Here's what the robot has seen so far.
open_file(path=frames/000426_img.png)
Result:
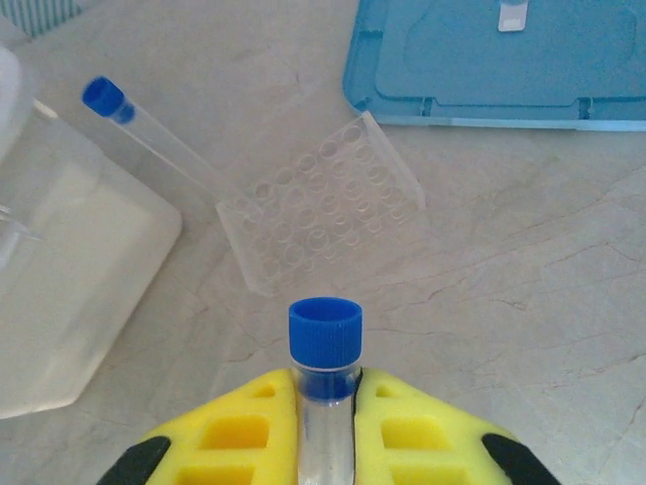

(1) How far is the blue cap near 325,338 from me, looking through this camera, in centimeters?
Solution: Roughly 7.9 cm
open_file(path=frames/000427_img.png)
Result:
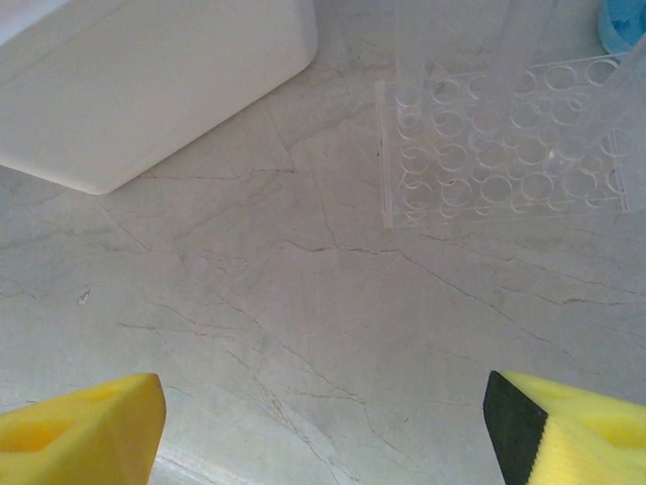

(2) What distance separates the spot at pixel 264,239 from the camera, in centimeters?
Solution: Roughly 24.5 cm
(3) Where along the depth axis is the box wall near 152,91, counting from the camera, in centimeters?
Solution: Roughly 20.8 cm
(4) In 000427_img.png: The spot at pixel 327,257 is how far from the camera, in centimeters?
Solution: Roughly 23.5 cm
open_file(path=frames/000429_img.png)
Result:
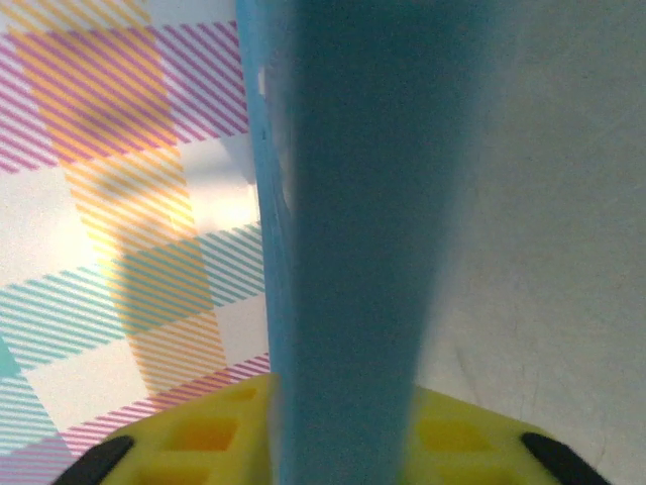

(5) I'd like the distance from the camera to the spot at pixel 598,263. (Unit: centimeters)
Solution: Roughly 12.4 cm
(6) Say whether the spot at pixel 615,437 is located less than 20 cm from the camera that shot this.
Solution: Yes
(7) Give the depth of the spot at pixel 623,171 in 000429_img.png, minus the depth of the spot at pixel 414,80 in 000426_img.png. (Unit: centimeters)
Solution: -20.1 cm
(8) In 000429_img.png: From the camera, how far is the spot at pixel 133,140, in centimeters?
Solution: Roughly 31.2 cm
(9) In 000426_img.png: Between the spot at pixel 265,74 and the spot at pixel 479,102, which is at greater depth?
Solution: The spot at pixel 265,74
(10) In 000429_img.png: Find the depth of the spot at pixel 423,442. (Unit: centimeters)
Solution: Roughly 7.1 cm
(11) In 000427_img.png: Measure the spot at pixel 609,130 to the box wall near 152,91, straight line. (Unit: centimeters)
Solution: Roughly 24.6 cm
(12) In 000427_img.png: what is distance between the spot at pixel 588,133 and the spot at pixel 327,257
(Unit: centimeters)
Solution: Roughly 16.0 cm
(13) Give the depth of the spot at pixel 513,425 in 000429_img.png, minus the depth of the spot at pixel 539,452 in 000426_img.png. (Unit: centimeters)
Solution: -15.6 cm
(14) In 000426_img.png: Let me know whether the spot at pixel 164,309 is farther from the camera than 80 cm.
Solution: No
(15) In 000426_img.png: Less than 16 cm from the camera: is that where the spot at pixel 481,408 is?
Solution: No
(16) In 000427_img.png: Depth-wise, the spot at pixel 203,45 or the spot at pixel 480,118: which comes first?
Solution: The spot at pixel 203,45
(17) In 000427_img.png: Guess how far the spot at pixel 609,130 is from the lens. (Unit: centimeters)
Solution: Roughly 21.4 cm
